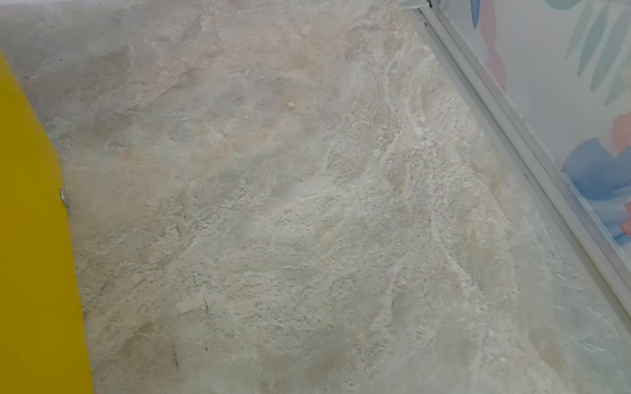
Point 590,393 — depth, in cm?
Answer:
23.2 centimetres
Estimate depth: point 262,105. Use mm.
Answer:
323 millimetres
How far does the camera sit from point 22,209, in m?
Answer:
0.181 metres
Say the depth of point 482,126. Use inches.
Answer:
13.9 inches
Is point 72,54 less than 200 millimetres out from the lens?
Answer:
no
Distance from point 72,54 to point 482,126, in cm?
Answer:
31.8 centimetres
